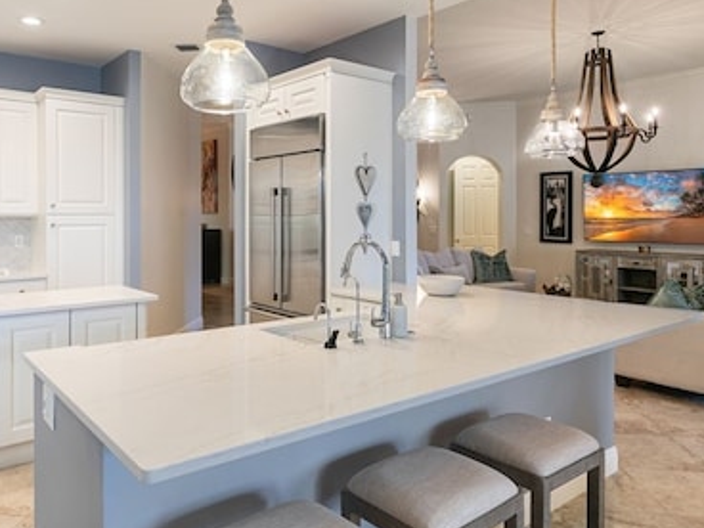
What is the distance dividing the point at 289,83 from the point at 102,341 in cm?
215

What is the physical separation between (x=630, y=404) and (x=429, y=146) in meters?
5.35

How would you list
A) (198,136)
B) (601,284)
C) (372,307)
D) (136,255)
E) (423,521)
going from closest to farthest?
(423,521) → (372,307) → (136,255) → (198,136) → (601,284)

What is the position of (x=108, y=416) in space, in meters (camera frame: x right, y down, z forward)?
(-0.57, 0.35, 1.26)

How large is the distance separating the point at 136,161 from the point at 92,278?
42.0 inches

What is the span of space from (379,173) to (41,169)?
9.10ft

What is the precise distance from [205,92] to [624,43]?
205 inches

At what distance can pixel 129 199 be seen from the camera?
15.3ft

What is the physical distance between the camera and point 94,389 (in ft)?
4.75

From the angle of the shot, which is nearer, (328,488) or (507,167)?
(328,488)

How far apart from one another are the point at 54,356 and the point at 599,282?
730 centimetres

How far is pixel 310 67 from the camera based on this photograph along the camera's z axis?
368 centimetres

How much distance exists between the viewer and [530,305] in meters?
3.09

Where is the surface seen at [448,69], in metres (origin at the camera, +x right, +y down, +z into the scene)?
(1.07, -2.23, 6.40)

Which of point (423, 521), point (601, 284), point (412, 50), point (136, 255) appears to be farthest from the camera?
point (601, 284)

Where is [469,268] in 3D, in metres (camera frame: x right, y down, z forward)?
(1.38, 0.03, 7.10)

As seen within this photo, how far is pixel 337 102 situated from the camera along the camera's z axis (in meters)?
3.63

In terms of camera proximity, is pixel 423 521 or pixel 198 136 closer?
pixel 423 521

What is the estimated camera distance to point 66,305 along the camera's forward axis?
9.41 ft

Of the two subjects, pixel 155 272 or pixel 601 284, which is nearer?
pixel 155 272

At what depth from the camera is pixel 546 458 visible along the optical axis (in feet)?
6.67

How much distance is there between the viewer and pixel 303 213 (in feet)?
12.6

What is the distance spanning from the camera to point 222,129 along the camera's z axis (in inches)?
358
